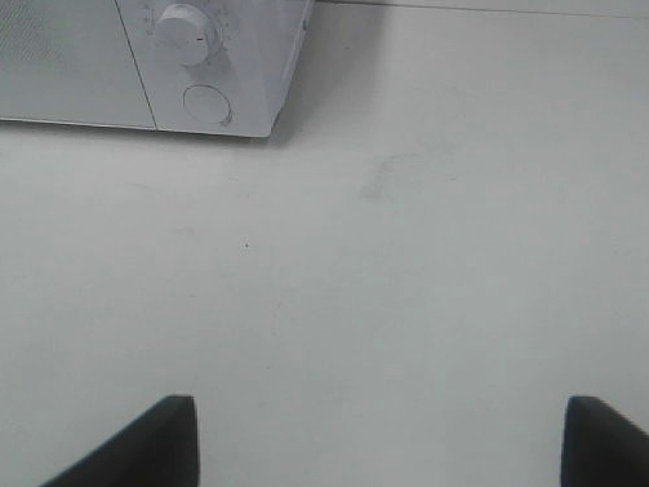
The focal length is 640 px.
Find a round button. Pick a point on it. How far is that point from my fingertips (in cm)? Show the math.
Where the fingertips would meet: pixel (384, 440), depth ~ 12.0 cm
Round button: pixel (186, 39), depth ~ 43.6 cm
Forward = object depth - fingertip depth = 43.6 - 12.0 = 31.6 cm
Right of the fingertips ~ -13.3 cm
Down from the fingertips ~ -18.8 cm
Straight-line distance = sqrt(forward**2 + right**2 + down**2) = sqrt(31.6**2 + (-13.3)**2 + (-18.8)**2) = 39.1 cm
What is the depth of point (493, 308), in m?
0.436
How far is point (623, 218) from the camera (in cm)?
49.3
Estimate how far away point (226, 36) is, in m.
0.450
